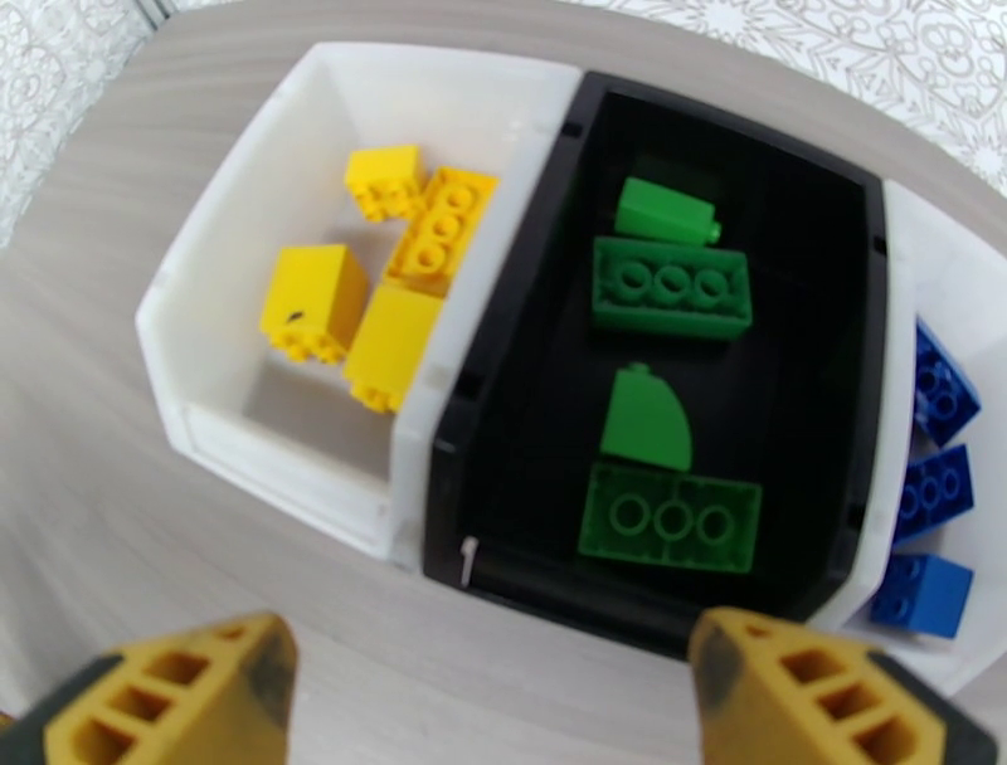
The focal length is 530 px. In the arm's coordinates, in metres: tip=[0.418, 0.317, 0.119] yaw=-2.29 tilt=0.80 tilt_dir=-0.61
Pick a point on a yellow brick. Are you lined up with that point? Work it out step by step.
Yellow brick: pixel (400, 317)
Going straight down, the gripper lands at: (534, 610)
Gap right in the image ≈ -0.047 m
Gap up in the image ≈ 0.102 m
Image right, in the arm's axes = (cos(yaw), sin(yaw)) = (cos(-2.29), sin(-2.29)) = (-0.659, -0.752)
Image up, in the arm's axes = (-sin(yaw), cos(yaw)) = (0.752, -0.659)
Move = gap right · image right + gap up · image up = -0.047 · (-0.659, -0.752) + 0.102 · (0.752, -0.659) = (0.108, -0.032) m
Goal = tip + move = (0.418, 0.317) + (0.108, -0.032) = (0.526, 0.285) m
Length of the move = √(0.108² + (-0.032)²) = 0.113 m
Lined up (within 0.02 m)? 0.113 ≥ 0.02, so no
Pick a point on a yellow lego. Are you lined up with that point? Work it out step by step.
Yellow lego: pixel (316, 298)
Going straight down, the gripper lands at: (534, 610)
Gap right in the image ≈ -0.083 m
Gap up in the image ≈ 0.112 m
Image right, in the arm's axes = (cos(yaw), sin(yaw)) = (cos(-2.29), sin(-2.29)) = (-0.659, -0.752)
Image up, in the arm's axes = (-sin(yaw), cos(yaw)) = (0.752, -0.659)
Move = gap right · image right + gap up · image up = -0.083 · (-0.659, -0.752) + 0.112 · (0.752, -0.659) = (0.139, -0.011) m
Goal = tip + move = (0.418, 0.317) + (0.139, -0.011) = (0.557, 0.306) m
Length of the move = √(0.139² + (-0.011)²) = 0.139 m
Lined up (within 0.02 m)? 0.139 ≥ 0.02, so no
